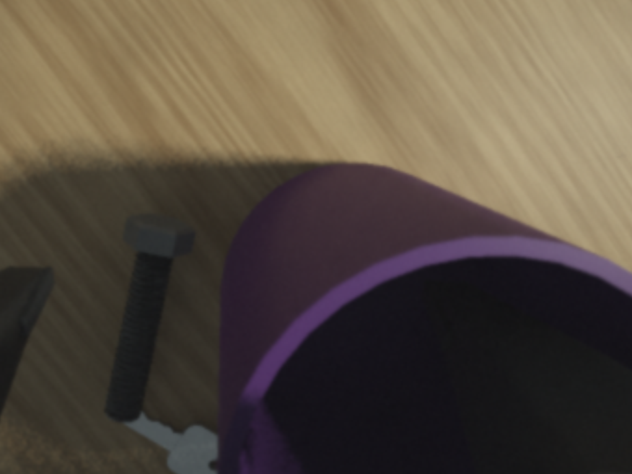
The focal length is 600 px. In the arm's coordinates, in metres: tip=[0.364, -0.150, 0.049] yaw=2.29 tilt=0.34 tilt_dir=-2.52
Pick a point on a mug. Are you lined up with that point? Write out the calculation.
Mug: at (385, 354)
Going straight down, the gripper lands at: (234, 226)
Error right in the image ~ 0.052 m
Error up in the image ~ -0.041 m
Image right, in the arm's axes = (cos(yaw), sin(yaw)) = (cos(2.29), sin(2.29)) = (-0.659, 0.752)
Image up, in the arm's axes = (-sin(yaw), cos(yaw)) = (-0.752, -0.659)
Move = error right * image right + error up * image up = 0.052 * (-0.659, 0.752) + (-0.041) * (-0.752, -0.659) = (-0.003, 0.066) m
New position = tip + move = (0.364, -0.150) + (-0.003, 0.066) = (0.361, -0.084) m
Distance to move = sqrt((-0.003)**2 + 0.066**2) = 0.066 m
Lined up (within 0.02 m)? 0.066 >= 0.02, so no
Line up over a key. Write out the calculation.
Key: at (184, 447)
Going straight down, the gripper lands at: (234, 226)
Error right in the image ~ -0.013 m
Error up in the image ~ -0.075 m
Image right, in the arm's axes = (cos(yaw), sin(yaw)) = (cos(2.29), sin(2.29)) = (-0.659, 0.752)
Image up, in the arm's axes = (-sin(yaw), cos(yaw)) = (-0.752, -0.659)
Move = error right * image right + error up * image up = -0.013 * (-0.659, 0.752) + (-0.075) * (-0.752, -0.659) = (0.065, 0.040) m
New position = tip + move = (0.364, -0.150) + (0.065, 0.040) = (0.429, -0.110) m
Distance to move = sqrt(0.065**2 + 0.040**2) = 0.076 m
Lined up to begin with (within 0.02 m)? 0.076 >= 0.02, so no
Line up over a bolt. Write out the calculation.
Bolt: at (144, 307)
Going straight down, the gripper lands at: (234, 226)
Error right in the image ~ -0.027 m
Error up in the image ~ -0.023 m
Image right, in the arm's axes = (cos(yaw), sin(yaw)) = (cos(2.29), sin(2.29)) = (-0.659, 0.752)
Image up, in the arm's axes = (-sin(yaw), cos(yaw)) = (-0.752, -0.659)
Move = error right * image right + error up * image up = -0.027 * (-0.659, 0.752) + (-0.023) * (-0.752, -0.659) = (0.035, -0.005) m
New position = tip + move = (0.364, -0.150) + (0.035, -0.005) = (0.399, -0.155) m
Distance to move = sqrt(0.035**2 + (-0.005)**2) = 0.035 m
Lined up to begin with (within 0.02 m)? 0.035 >= 0.02, so no
